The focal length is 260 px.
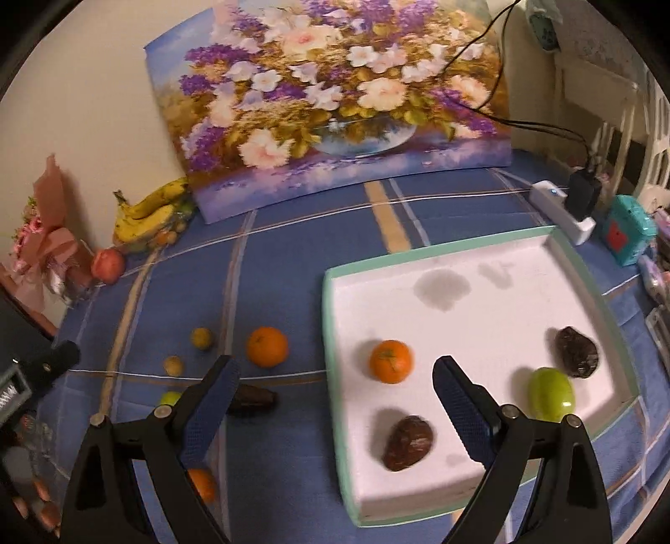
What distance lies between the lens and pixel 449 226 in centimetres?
29.4

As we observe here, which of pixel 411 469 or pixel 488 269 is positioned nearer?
pixel 411 469

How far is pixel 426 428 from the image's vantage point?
150mm

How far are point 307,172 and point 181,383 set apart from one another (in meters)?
0.351

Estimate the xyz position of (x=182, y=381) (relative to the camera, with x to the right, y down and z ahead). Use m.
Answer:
(-0.171, 0.106, 0.241)

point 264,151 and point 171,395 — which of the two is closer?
point 171,395

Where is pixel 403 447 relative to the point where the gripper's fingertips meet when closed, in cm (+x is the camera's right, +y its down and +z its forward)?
(4.7, 7.3, 1.7)

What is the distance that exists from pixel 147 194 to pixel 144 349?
0.368 m

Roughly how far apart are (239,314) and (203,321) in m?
0.052

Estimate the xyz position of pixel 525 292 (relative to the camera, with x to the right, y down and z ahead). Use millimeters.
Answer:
(202, 6, 217)

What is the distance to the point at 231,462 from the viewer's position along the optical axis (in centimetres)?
18.1

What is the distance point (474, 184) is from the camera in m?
0.347

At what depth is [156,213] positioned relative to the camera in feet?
1.284

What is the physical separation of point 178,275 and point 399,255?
1.074 ft

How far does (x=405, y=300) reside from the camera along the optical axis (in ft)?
0.813

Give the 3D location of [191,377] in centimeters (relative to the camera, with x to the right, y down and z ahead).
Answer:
(-15.7, 10.0, 24.2)

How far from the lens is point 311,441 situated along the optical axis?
7.33 inches

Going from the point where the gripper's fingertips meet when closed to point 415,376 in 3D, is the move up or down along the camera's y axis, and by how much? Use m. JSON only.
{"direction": "down", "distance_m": 0.039}

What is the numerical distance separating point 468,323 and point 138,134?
0.638 metres

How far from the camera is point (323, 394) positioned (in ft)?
0.691

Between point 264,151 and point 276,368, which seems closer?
point 276,368

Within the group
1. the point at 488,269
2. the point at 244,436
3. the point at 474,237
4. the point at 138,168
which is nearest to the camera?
the point at 244,436

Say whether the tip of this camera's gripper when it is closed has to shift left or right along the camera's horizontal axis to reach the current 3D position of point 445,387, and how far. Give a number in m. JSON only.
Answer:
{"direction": "right", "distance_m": 0.044}

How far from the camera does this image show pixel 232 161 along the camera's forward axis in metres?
0.361

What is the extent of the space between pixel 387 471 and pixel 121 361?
1.239ft

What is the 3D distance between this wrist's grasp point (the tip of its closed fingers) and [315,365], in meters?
0.107

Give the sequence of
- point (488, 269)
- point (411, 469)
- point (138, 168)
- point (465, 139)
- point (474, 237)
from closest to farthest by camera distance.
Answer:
point (411, 469)
point (488, 269)
point (474, 237)
point (465, 139)
point (138, 168)
